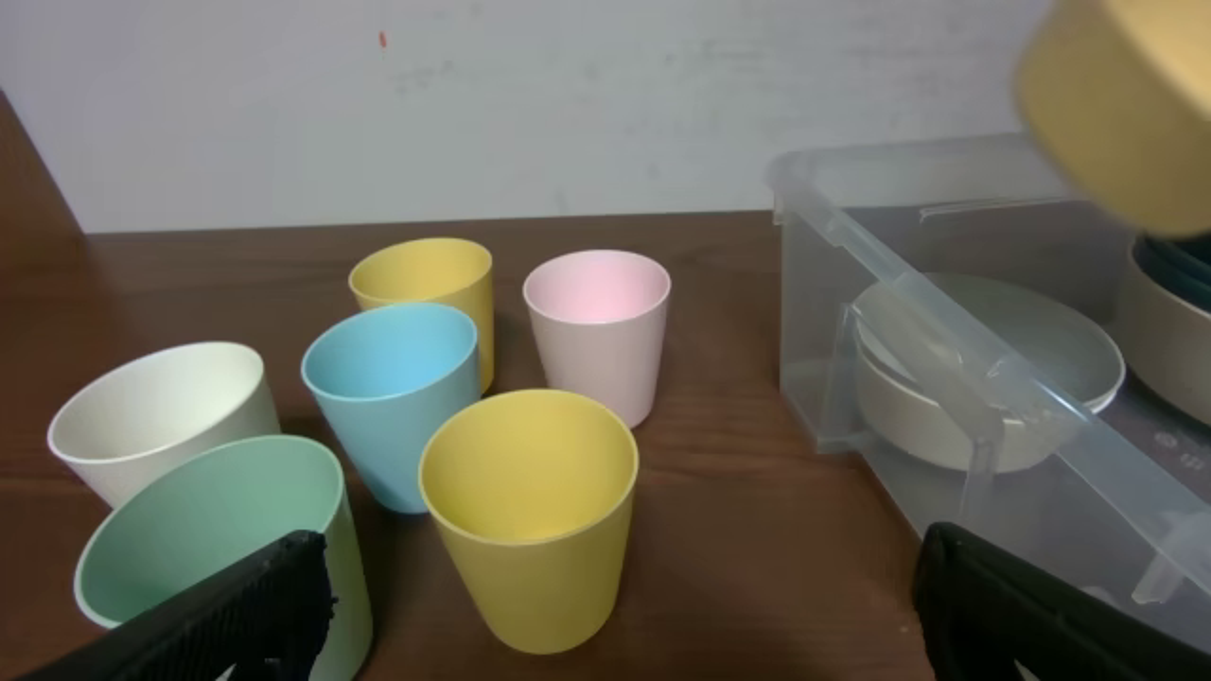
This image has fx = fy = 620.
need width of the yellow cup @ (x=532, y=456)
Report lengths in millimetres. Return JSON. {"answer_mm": 69}
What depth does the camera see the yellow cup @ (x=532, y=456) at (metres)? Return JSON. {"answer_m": 0.253}
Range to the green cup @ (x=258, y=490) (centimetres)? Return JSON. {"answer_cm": 23.3}
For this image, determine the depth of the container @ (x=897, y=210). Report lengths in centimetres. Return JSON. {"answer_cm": 33.8}
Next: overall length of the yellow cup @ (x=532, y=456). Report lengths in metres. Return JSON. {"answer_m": 0.097}
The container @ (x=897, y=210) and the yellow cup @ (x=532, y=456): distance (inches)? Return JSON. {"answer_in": 9.5}
